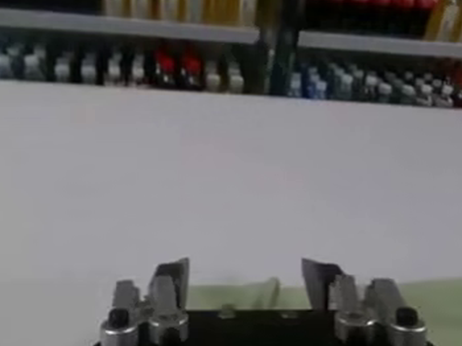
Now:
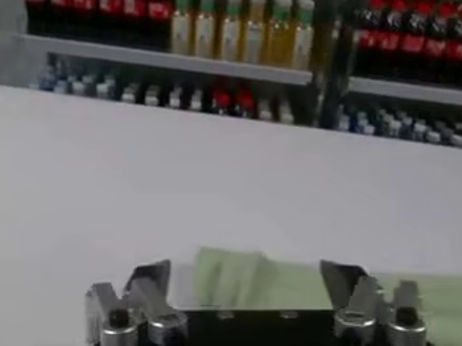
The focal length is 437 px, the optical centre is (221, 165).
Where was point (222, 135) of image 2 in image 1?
[170, 114]
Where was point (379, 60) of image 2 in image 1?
[328, 11]
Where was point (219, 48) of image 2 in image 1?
[158, 7]
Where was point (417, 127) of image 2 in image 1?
[369, 80]
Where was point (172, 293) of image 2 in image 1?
hidden
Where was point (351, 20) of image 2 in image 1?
out of view
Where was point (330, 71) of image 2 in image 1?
[279, 27]
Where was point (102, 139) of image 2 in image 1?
[26, 133]
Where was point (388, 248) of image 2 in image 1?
[373, 239]
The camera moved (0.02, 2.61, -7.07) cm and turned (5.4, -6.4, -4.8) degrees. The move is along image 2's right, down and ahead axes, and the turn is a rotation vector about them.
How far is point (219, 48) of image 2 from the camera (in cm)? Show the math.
Same point in image 1: (158, 7)
Lens distortion: small
With the camera's turn undone = (158, 7) rotated by (-5.4, 6.4, 4.8) degrees = (220, 51)
Parallax in y = 51 - 48 = 3 px, too small to triangulate
Depth by eye ~ 130.8 cm
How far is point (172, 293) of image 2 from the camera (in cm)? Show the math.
Same point in image 1: hidden, so can't triangulate
Depth by eye ~ 30.9 cm
